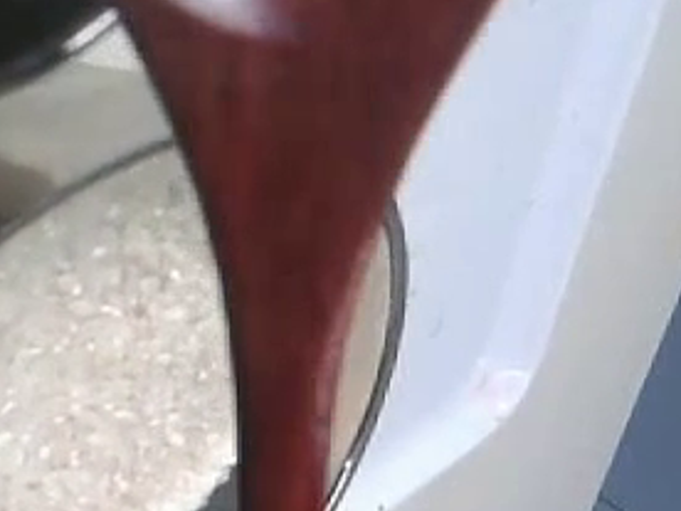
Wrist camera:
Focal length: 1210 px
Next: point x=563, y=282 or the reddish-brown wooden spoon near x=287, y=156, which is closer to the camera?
The reddish-brown wooden spoon near x=287, y=156.
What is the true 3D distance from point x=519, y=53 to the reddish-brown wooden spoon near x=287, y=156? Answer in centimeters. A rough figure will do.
Approximately 27 centimeters.
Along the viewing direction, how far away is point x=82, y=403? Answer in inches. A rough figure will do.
Approximately 8 inches.
